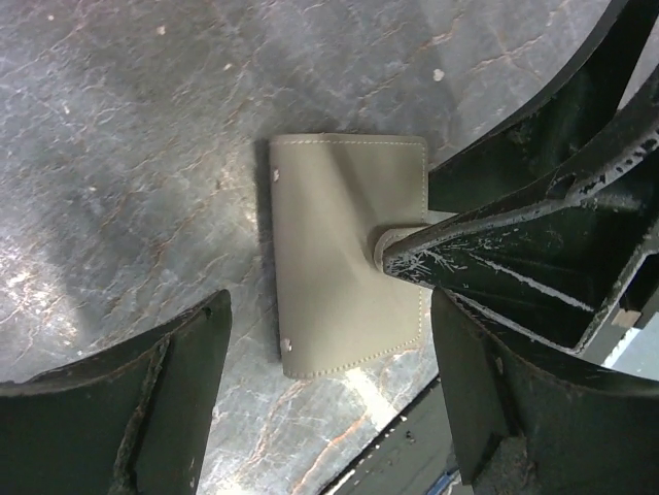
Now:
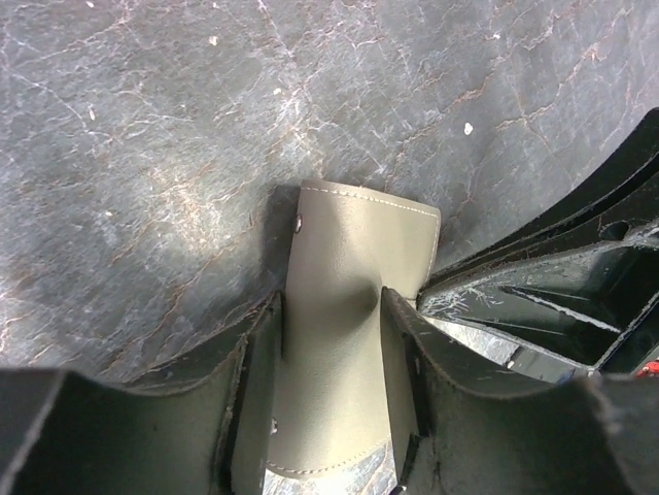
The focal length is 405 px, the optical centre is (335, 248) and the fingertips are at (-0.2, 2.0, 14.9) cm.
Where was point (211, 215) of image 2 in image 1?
[180, 182]
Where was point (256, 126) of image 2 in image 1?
[212, 100]
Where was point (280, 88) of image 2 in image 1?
[230, 63]
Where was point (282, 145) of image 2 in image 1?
[239, 115]
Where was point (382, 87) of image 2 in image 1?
[335, 47]
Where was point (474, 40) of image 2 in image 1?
out of view
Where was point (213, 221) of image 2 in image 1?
[183, 187]
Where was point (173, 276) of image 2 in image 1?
[154, 236]
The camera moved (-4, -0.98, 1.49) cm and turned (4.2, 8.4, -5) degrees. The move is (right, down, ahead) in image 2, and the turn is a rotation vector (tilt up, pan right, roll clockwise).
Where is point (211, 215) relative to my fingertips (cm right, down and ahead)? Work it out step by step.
In image 1: (180, 182)
Lens distortion: small
Without the rotation = (180, 182) rotated by (-4.2, -8.4, 5) degrees = (115, 192)
Parallax in x = 115 - 211 = -96 px
Pixels from centre = 115 - 335 = -220 px
Depth = (focal length × move right - pixels from centre × move ahead) / parallax = (405 × (-4) - (-220) × 1.49) / (-96) = (-1620 - (-327.8)) / (-96) = -1292.2 / (-96) = 13.5 cm
Right of the camera = (x - centre x) × depth / focal length = (211 - 335) × 13.5 / 405 = -4.1 cm
Down from the camera = (y - centre y) × depth / focal length = (215 - 248) × 13.5 / 405 = -1.1 cm
Offset = (right, down, depth) - fingertips = (-4.1, -1.1, 13.5) - (-0.2, 2.0, 14.9) = (-3.9, -3.1, -1.4) cm
Between the fingers? no
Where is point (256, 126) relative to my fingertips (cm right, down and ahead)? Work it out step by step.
In image 1: (212, 100)
Lens distortion: small
Without the rotation = (212, 100) rotated by (-4.2, -8.4, 5) degrees = (161, 113)
Parallax in x = 161 - 256 = -95 px
Pixels from centre = 161 - 335 = -174 px
Depth = (focal length × move right - pixels from centre × move ahead) / parallax = (405 × (-4) - (-174) × 1.49) / (-95) = (-1620 - (-259.26)) / (-95) = -1360.74 / (-95) = 14.3 cm
Right of the camera = (x - centre x) × depth / focal length = (256 - 335) × 14.3 / 405 = -2.8 cm
Down from the camera = (y - centre y) × depth / focal length = (126 - 248) × 14.3 / 405 = -4.3 cm
Offset = (right, down, depth) - fingertips = (-2.8, -4.3, 14.3) - (-0.2, 2.0, 14.9) = (-2.6, -6.3, -0.6) cm
Between the fingers? no
